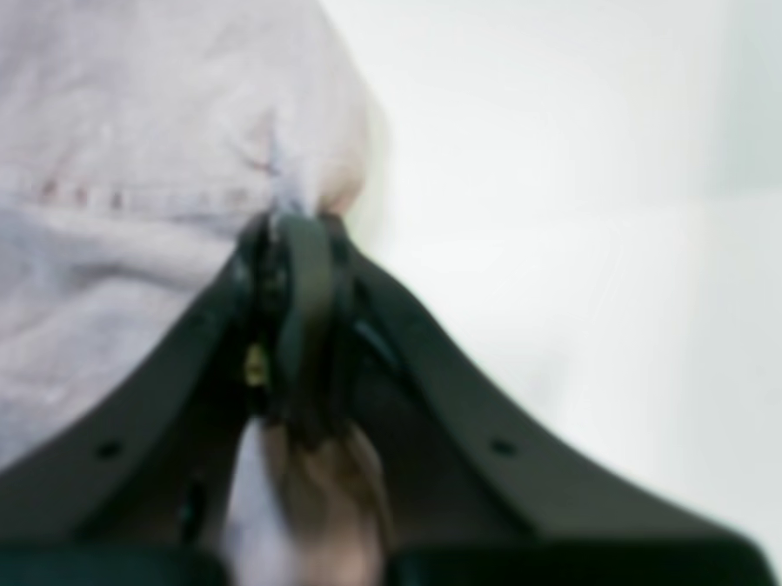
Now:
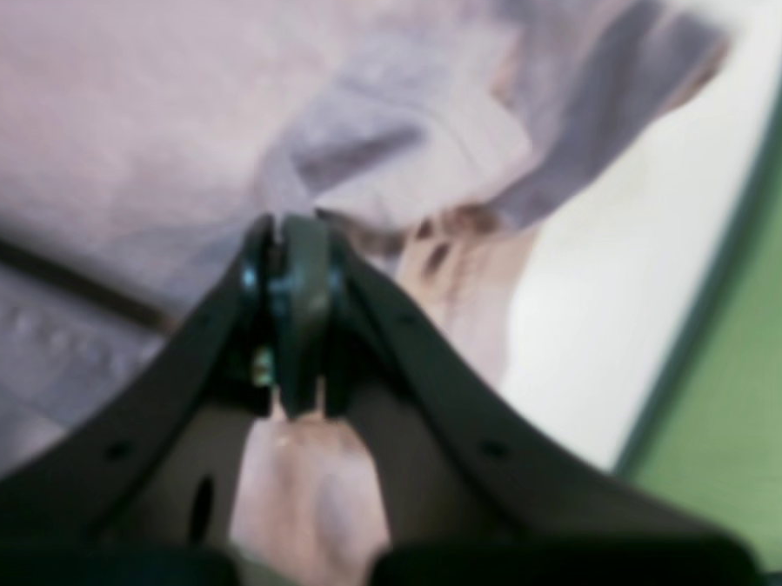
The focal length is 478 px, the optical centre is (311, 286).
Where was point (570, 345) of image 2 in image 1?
out of view
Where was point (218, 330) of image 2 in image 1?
on the gripper
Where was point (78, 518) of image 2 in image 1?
on the gripper
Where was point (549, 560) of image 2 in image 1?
on the gripper
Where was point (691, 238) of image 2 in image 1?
out of view
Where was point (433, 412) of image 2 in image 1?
on the gripper
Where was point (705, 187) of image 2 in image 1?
out of view
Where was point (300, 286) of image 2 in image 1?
moved
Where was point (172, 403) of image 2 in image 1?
on the gripper
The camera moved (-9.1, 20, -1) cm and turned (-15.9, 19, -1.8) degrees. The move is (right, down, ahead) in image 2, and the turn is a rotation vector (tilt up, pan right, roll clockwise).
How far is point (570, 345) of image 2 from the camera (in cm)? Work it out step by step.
In image 1: out of view, so can't triangulate
Depth: about 17.8 cm
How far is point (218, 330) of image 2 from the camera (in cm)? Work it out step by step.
In image 1: it moves with the camera, so can't triangulate
Depth: about 8.2 cm
